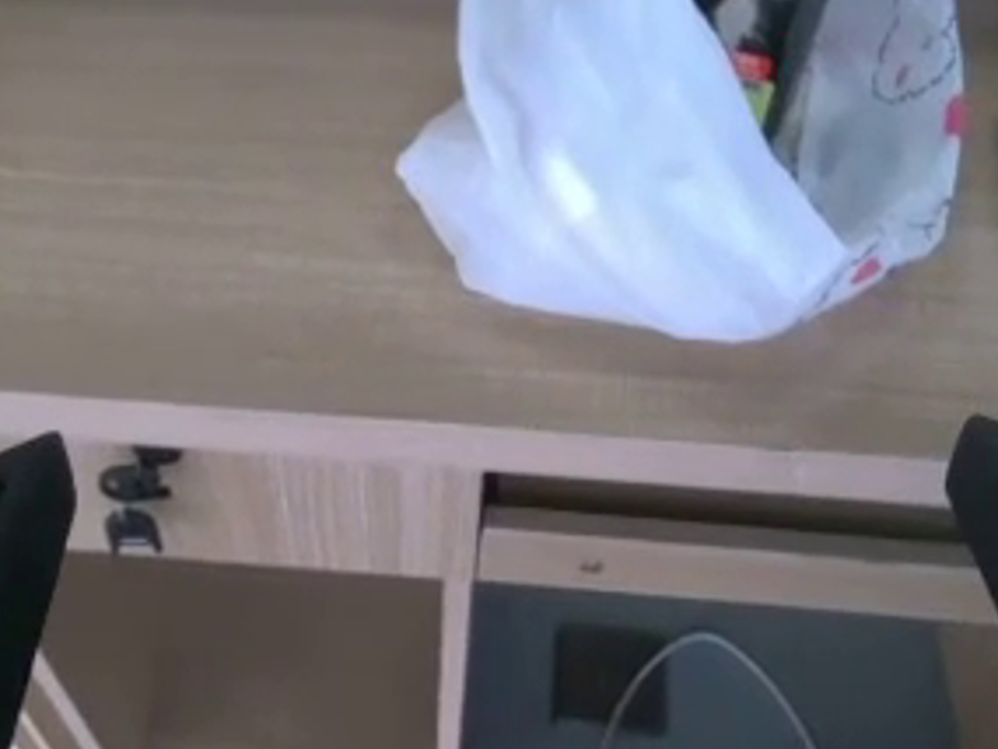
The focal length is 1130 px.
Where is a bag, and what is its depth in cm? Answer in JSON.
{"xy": [614, 201], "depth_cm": 42.3}
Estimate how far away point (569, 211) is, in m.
0.431
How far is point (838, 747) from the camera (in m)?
1.093
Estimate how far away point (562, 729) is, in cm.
110.5
